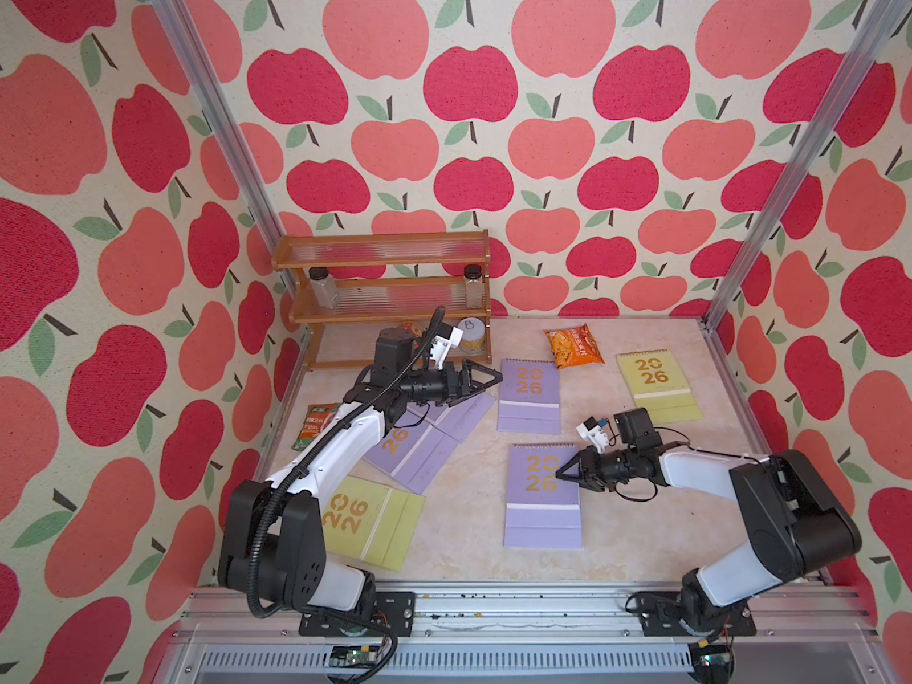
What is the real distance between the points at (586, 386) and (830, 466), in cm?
51.5
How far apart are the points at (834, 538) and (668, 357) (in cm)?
70.7
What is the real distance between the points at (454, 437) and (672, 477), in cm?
49.6
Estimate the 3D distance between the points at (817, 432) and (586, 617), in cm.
60.1
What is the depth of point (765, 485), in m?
0.481
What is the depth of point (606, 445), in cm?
85.7
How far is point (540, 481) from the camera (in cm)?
87.9
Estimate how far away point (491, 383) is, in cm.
72.8
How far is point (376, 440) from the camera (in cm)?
60.2
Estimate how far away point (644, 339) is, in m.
1.184
